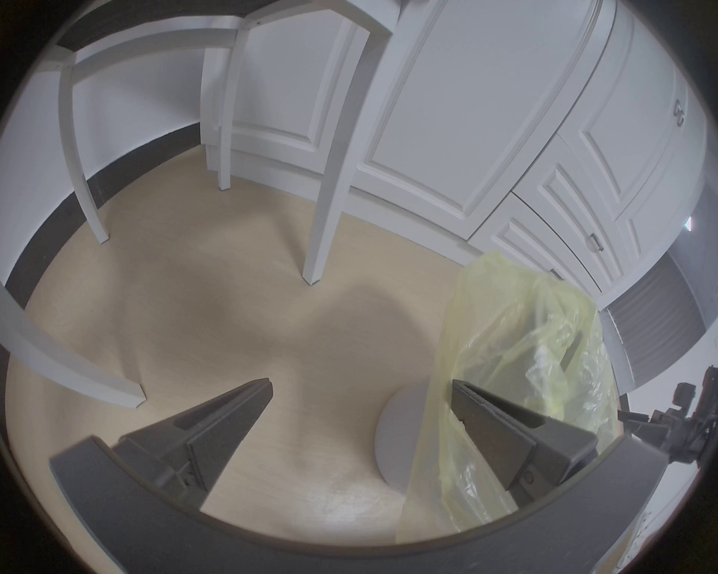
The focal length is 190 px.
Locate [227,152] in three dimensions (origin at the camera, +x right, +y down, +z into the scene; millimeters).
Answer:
(-305, -317, 338)

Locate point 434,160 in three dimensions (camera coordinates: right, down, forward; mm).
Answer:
(165, -279, 357)

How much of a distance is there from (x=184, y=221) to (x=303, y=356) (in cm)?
38.5

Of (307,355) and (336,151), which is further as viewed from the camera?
(307,355)

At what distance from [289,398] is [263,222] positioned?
35.5 cm

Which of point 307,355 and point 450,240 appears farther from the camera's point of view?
point 450,240

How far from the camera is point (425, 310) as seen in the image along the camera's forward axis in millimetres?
405

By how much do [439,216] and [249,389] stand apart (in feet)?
1.700

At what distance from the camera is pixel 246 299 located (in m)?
0.283

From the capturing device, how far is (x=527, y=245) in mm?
450

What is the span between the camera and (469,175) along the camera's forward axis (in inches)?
14.25

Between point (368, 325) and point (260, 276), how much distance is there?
0.678ft

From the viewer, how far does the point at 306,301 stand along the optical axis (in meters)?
0.320

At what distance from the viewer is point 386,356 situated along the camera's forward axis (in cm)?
31.1

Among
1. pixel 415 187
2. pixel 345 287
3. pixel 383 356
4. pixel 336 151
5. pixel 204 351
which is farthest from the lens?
pixel 415 187

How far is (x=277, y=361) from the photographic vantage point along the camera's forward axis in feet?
0.817

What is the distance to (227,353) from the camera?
22.9 cm

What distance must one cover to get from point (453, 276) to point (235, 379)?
55.4 centimetres

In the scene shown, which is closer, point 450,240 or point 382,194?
point 382,194

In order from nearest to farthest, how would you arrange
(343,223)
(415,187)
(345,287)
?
(345,287) → (415,187) → (343,223)

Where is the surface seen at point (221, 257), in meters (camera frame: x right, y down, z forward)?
(-0.248, -0.057, 0.306)

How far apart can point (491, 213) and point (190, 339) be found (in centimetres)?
66.7

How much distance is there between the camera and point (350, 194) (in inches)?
18.14
